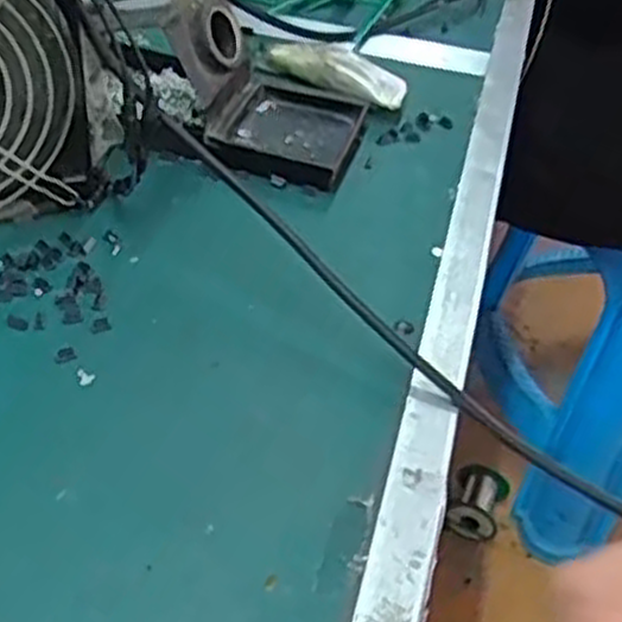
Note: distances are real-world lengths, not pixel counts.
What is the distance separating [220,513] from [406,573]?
6.7 centimetres

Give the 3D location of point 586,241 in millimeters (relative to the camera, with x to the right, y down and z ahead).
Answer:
(285, -74, 979)

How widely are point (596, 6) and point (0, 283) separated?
0.738 metres

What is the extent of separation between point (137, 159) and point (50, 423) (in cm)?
12.6

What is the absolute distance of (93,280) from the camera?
40.5 cm

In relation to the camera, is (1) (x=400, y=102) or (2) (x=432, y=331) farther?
(1) (x=400, y=102)

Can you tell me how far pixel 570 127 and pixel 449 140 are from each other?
47.1 cm

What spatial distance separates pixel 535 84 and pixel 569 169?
91 mm

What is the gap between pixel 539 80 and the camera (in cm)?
93.6

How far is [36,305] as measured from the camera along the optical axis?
39.3 centimetres

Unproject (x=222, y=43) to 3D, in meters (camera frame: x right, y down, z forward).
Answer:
(-0.045, -0.137, 0.463)

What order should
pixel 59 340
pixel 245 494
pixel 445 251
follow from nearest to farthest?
pixel 245 494, pixel 59 340, pixel 445 251

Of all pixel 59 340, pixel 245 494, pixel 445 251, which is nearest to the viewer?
pixel 245 494

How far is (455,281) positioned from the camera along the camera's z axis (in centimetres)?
42.3

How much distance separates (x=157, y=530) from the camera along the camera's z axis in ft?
1.059

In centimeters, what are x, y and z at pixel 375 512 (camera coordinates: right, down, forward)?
(2.2, 7.0, 33.3)

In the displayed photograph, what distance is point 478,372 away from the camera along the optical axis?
116.2 cm

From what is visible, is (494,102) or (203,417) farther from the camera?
(494,102)

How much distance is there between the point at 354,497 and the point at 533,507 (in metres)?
0.907

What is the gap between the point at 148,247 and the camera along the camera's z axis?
0.426 meters

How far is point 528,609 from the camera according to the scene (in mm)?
1147

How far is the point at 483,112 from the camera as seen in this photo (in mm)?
530

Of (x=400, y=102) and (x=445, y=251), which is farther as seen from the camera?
(x=400, y=102)
